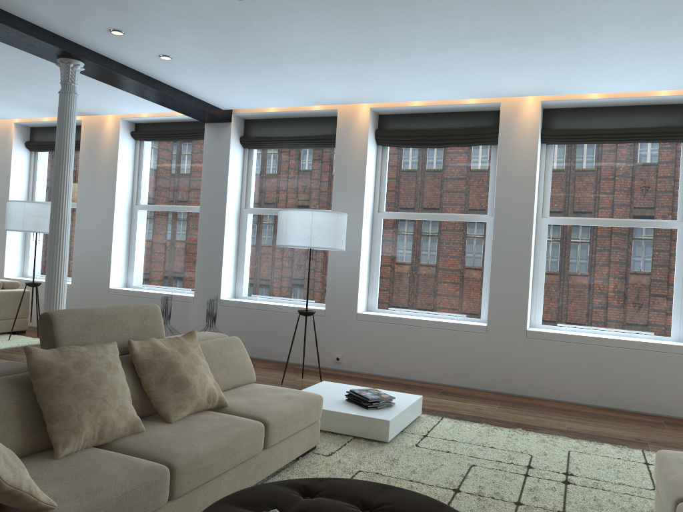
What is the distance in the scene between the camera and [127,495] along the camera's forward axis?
7.30 feet

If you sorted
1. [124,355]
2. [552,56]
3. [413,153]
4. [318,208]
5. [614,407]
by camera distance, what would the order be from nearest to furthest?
1. [124,355]
2. [552,56]
3. [614,407]
4. [413,153]
5. [318,208]

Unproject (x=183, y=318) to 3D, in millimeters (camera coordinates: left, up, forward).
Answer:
(2033, -800, 7590)

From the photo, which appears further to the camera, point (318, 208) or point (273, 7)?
point (318, 208)

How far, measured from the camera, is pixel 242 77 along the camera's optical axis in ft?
19.0

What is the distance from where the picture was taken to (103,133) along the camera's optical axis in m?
8.19

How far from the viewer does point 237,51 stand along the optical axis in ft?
16.7

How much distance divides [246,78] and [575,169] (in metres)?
3.52

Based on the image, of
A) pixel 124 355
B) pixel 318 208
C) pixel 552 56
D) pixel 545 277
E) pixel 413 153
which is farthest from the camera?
pixel 318 208

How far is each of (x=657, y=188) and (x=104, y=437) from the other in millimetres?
5539

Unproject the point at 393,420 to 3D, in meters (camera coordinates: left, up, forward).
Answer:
(-0.37, -1.16, 4.16)

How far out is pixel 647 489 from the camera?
11.6 ft

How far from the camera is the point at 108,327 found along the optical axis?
3.06 m

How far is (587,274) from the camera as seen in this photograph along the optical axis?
6.09 metres

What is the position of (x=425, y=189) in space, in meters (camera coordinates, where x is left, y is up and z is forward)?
(-0.97, 0.77, 6.81)

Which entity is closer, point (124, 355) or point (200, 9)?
point (124, 355)

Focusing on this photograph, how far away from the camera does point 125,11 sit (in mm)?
4349

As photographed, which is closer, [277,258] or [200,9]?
[200,9]

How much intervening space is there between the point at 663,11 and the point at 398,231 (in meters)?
3.62

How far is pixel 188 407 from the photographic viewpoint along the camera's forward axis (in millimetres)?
3104

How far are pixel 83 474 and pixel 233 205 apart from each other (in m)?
5.49

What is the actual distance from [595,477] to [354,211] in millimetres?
3862

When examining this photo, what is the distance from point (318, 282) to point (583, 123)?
345 cm
